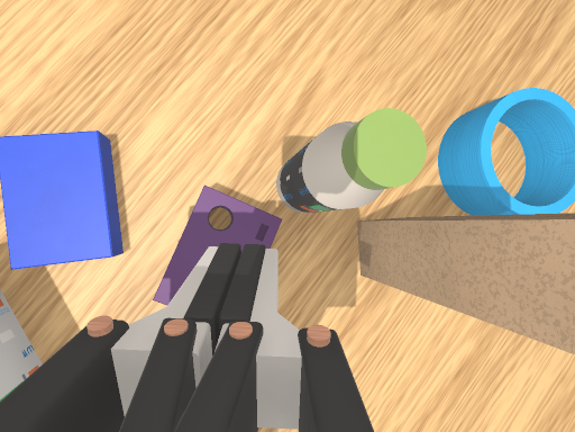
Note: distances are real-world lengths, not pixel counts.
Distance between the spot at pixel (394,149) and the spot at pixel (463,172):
15.6 cm
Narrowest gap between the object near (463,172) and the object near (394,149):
9.2 cm
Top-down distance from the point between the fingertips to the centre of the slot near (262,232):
2.2 cm
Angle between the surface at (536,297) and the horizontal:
90°
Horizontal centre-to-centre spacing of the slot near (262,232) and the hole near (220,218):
2.7 cm
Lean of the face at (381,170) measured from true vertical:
90°
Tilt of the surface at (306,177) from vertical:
1°
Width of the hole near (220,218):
1.6 cm
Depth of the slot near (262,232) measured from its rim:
0.7 cm
